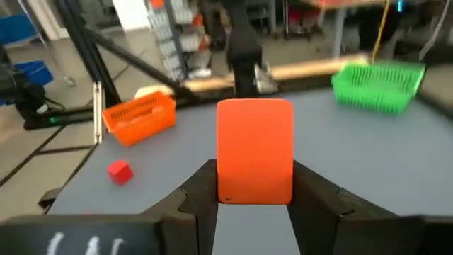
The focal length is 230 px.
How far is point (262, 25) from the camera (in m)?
3.50
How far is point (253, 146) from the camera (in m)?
0.09
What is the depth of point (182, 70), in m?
2.61
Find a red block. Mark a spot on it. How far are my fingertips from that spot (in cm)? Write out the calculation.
Where the fingertips would meet: pixel (249, 167), depth ≈ 10.9 cm
Red block: pixel (120, 172), depth ≈ 39.6 cm
Ahead = object depth − fingertip depth = 39.6 − 10.9 = 28.7 cm
Right of the fingertips ≈ -19.5 cm
Down from the fingertips ≈ 5.8 cm
Distance = √(ahead² + right² + down²) = √(28.7² + (-19.5)² + 5.8²) = 35.2 cm
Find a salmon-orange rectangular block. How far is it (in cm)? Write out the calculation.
Position in the image: (255, 129)
Edges: (255, 98), (255, 203)
Span in pixels = 203 − 98 = 105 px
Actual span ≈ 4.1 cm
Depth = focal length × actual span ÷ span in pixels = 230 × 4.1 ÷ 105 = 9.0 cm
